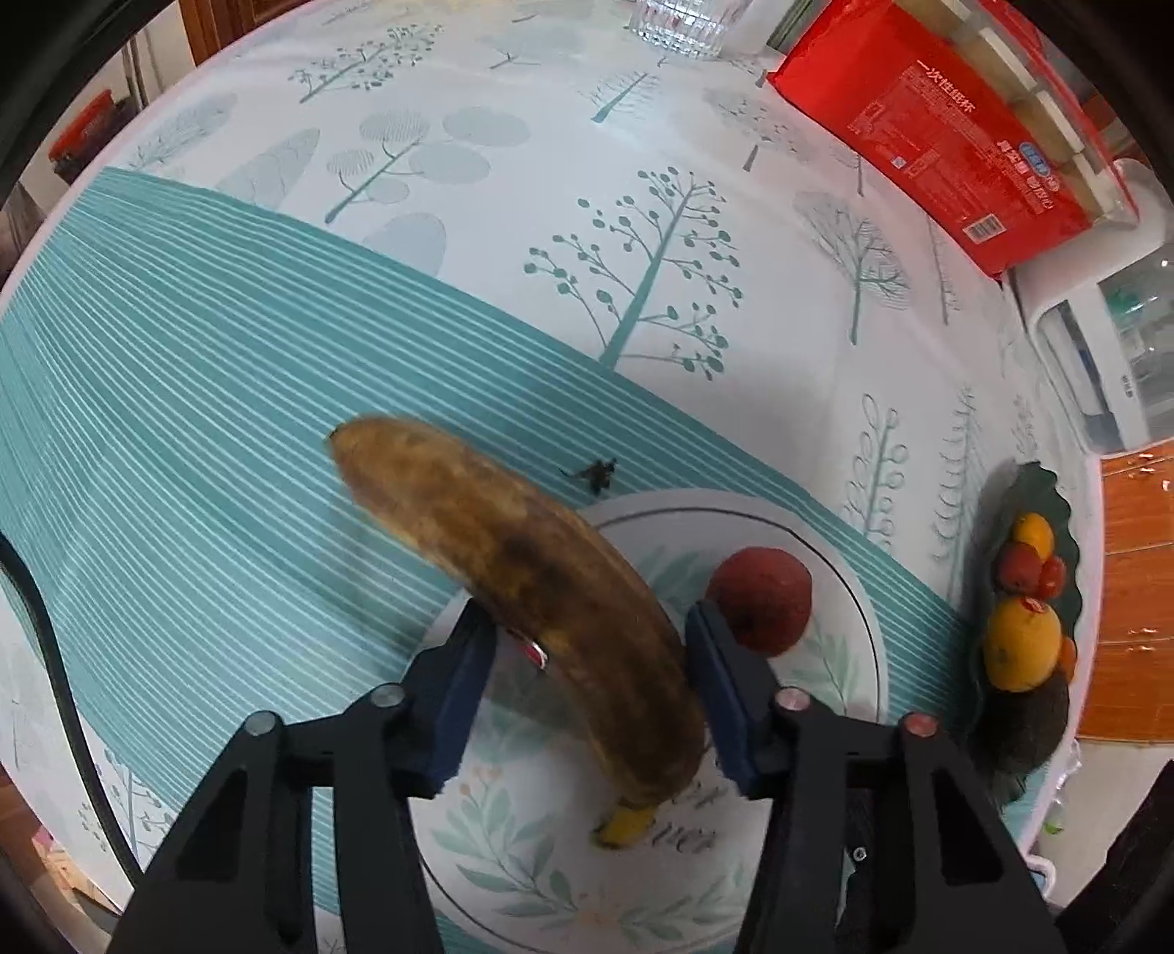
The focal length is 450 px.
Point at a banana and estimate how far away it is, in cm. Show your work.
Location: (527, 558)
Edges: (496, 620), (597, 531)
Size in the image = √((597 − 496)² + (620 − 531)²) = 135 px
Physical size ≈ 3.2 cm
Distance = focal length × physical size / size in the image = 450 × 3.2 / 135 = 10.7 cm
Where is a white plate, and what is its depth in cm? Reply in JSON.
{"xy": [515, 869], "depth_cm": 11.3}
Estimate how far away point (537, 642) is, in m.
0.10
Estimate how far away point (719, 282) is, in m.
0.17
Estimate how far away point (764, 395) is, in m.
0.16
